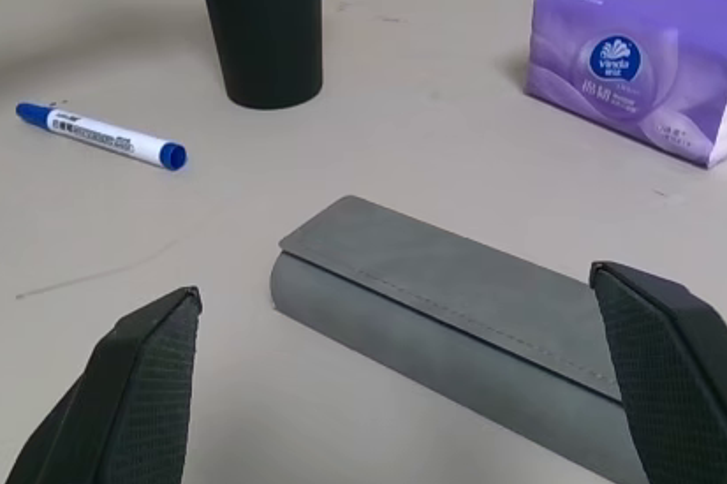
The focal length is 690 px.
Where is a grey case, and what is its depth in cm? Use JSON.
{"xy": [497, 331], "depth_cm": 22.7}
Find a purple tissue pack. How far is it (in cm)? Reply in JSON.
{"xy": [689, 55], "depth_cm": 32.2}
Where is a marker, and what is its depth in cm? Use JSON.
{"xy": [161, 152], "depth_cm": 36.6}
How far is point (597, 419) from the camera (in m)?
0.203
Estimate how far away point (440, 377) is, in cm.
23.3
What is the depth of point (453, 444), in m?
0.226
